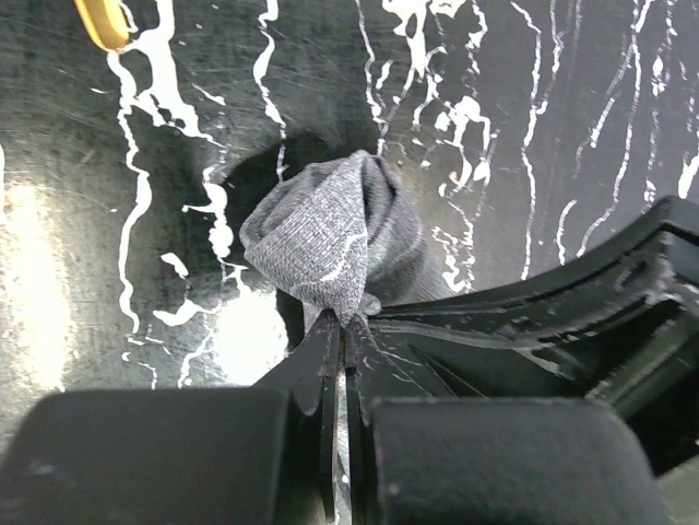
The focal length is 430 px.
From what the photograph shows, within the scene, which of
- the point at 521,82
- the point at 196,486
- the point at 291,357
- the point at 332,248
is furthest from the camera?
the point at 521,82

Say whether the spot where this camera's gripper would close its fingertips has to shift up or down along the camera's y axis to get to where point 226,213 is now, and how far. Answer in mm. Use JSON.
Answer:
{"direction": "up", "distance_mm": 40}

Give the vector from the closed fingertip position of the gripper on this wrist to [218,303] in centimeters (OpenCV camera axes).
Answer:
(-5.2, -0.4, 2.4)

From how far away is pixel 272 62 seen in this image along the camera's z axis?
0.156m

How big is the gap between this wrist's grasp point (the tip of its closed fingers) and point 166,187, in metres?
0.081

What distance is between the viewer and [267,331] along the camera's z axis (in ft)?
0.611

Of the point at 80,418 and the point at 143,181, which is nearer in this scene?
the point at 80,418

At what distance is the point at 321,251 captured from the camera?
125mm

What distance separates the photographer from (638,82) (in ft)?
0.775

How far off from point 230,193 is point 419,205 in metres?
0.087

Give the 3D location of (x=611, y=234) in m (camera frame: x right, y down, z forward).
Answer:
(0.163, -0.020, 0.264)

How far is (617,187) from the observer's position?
25.4 centimetres

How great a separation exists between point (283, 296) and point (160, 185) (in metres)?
0.066

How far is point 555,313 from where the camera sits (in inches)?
4.33

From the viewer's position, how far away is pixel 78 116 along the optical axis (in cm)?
13.6

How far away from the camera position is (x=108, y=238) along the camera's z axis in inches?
5.91

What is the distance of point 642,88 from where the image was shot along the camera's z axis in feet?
0.783

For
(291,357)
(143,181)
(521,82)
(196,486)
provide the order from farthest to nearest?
1. (521,82)
2. (143,181)
3. (291,357)
4. (196,486)

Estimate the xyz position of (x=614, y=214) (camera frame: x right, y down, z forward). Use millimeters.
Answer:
(162, -32, 260)

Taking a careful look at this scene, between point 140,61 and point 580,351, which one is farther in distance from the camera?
point 140,61

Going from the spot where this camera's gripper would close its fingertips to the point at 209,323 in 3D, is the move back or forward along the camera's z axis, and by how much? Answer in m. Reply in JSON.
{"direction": "forward", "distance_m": 0.025}

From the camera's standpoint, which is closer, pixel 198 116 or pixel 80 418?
pixel 80 418

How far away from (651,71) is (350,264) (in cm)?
23.0

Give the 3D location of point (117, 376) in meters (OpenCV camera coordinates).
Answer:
(-0.091, 0.043, 0.165)

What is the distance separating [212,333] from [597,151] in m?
0.226

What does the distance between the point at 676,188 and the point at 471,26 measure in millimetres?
195

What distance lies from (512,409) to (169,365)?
0.166m
